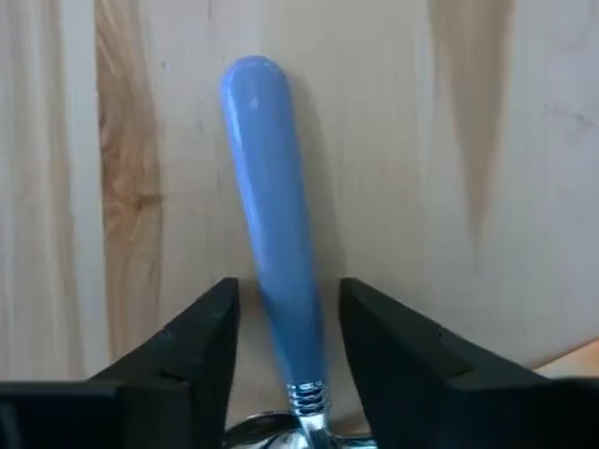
Tell me if the handle would slide into a 1 inch opening without touching the sides. Answer: Yes
What's the distance to the handle from the camera position (inches)? Don't use digits. Answer: Three inches
How big is the handle along its longest side (inches)? Don't use digits. Answer: Three inches
